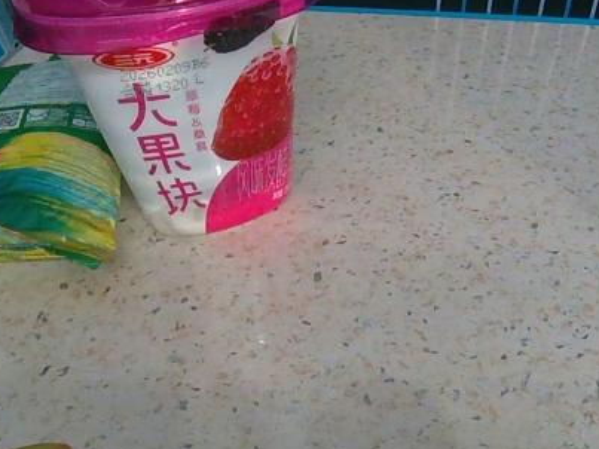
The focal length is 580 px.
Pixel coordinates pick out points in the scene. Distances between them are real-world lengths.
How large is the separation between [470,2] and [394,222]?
254mm

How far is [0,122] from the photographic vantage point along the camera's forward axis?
26.5cm

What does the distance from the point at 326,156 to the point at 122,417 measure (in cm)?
15.3

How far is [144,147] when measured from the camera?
0.211m

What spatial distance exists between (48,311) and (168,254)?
0.049 meters

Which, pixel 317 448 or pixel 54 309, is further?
pixel 54 309

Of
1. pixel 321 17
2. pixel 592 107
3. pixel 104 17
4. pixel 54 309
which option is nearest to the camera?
pixel 104 17

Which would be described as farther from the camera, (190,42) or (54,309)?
(54,309)

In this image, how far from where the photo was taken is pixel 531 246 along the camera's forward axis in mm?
230

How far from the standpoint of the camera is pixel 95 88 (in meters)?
0.194

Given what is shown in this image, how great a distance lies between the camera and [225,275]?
23.1 centimetres

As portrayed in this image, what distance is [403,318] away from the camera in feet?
0.682

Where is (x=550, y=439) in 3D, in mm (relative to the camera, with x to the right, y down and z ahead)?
(78, 66, 168)

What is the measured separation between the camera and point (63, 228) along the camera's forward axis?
0.230 meters

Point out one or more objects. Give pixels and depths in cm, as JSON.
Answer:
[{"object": "yoghurt cup", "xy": [165, 60], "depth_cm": 18.6}]

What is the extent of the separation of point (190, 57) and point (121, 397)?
11.2cm

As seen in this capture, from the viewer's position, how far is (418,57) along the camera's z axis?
1.171 feet

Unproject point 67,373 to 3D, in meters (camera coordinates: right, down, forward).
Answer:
(-0.079, 0.052, 0.204)
